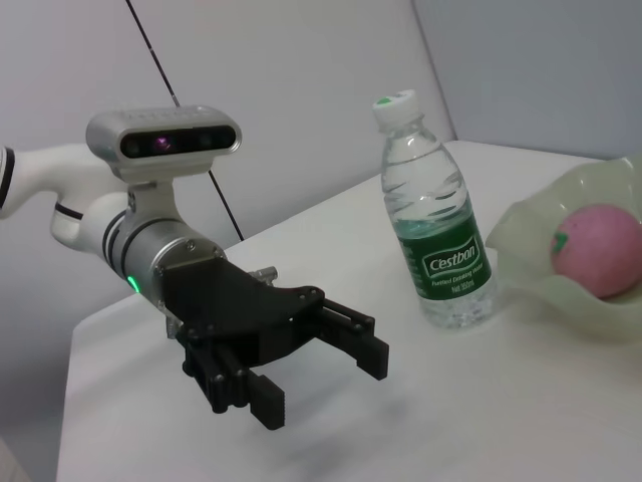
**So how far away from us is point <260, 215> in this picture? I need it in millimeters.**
882

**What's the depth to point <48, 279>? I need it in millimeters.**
789

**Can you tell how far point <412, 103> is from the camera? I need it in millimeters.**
412

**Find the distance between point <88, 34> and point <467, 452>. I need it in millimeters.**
657

